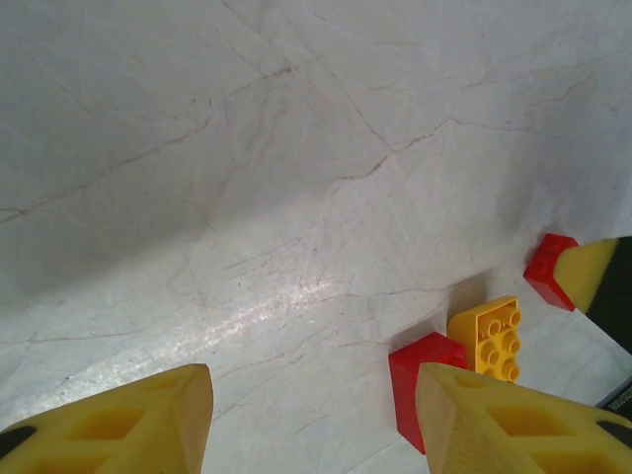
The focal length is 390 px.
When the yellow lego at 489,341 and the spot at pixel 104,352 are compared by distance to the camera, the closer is the spot at pixel 104,352.
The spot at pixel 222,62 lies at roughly 12.8 cm from the camera.
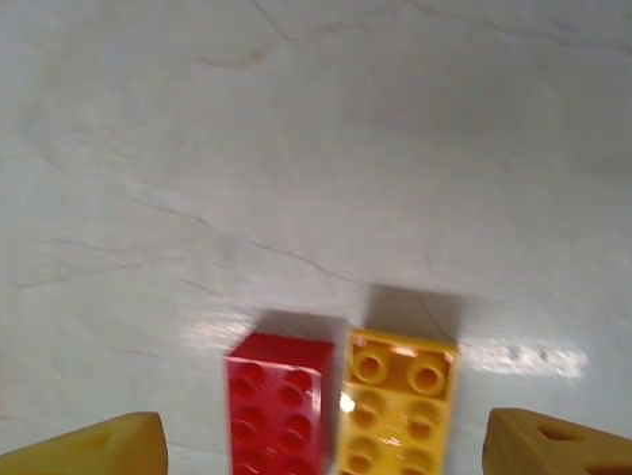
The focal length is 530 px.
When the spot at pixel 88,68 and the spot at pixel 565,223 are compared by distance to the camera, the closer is the spot at pixel 565,223.
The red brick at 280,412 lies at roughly 16.6 cm from the camera.
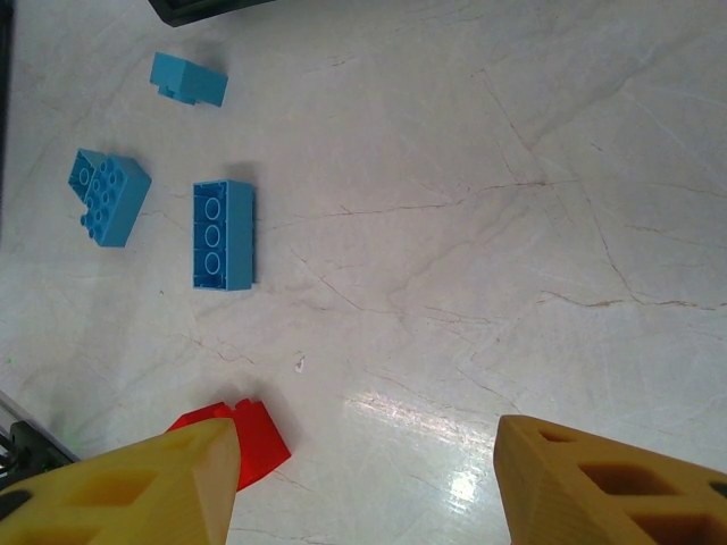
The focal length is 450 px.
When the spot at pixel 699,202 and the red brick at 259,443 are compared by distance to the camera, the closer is the spot at pixel 699,202.
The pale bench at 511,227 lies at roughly 19.1 cm from the camera.
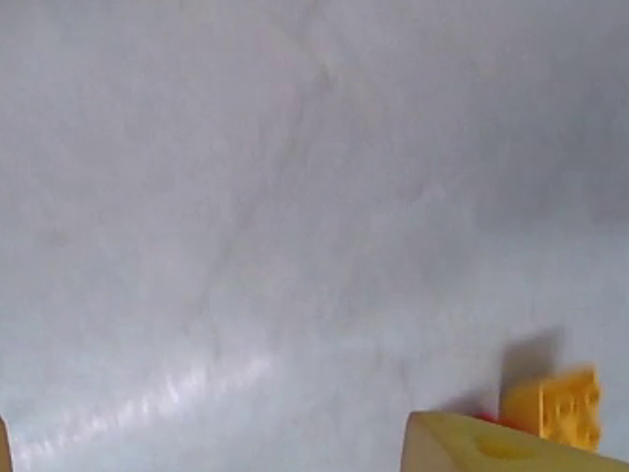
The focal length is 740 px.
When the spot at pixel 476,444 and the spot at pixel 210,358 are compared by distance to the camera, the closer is the spot at pixel 476,444.
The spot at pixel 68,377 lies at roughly 19.9 cm from the camera.
